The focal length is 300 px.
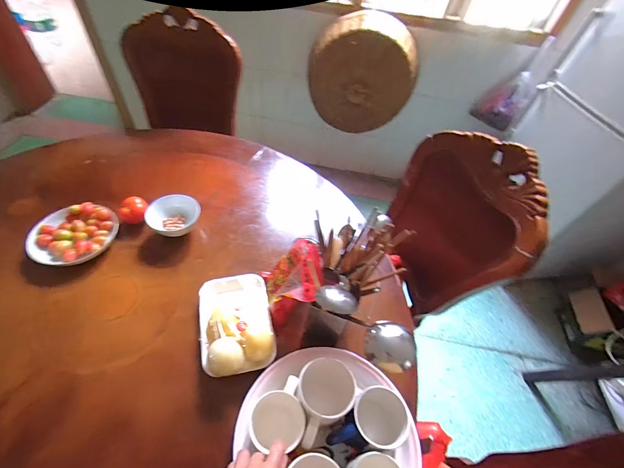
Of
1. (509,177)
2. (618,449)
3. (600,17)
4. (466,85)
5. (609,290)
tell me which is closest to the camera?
(618,449)

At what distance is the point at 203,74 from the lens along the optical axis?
117.2 cm

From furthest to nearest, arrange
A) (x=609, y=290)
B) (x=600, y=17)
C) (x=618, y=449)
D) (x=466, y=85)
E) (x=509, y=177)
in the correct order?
(x=466, y=85), (x=609, y=290), (x=600, y=17), (x=509, y=177), (x=618, y=449)

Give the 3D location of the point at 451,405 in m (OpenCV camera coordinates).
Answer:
(0.599, 0.746, 1.313)

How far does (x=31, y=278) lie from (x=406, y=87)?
164.3cm

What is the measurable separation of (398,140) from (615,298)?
4.422 feet

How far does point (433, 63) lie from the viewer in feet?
5.552

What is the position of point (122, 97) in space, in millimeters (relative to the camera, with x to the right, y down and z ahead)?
(-1230, -880, 1921)

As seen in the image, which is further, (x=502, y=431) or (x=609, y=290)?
(x=609, y=290)

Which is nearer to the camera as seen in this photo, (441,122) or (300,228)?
(300,228)

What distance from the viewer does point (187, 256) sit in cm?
68.5

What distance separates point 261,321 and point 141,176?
1.888ft

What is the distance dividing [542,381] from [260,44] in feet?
7.561

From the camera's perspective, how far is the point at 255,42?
1.787m

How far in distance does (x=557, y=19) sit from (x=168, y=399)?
2.151 metres

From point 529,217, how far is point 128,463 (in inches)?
34.22

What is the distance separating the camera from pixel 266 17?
5.550 feet

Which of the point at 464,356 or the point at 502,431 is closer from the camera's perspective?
the point at 502,431

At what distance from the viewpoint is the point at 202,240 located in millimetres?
720

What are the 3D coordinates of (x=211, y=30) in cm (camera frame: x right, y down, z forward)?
(-36.8, -73.4, 110.2)

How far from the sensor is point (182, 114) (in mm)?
1242

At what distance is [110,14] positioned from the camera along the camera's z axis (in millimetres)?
1673

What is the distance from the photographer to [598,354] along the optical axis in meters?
1.489
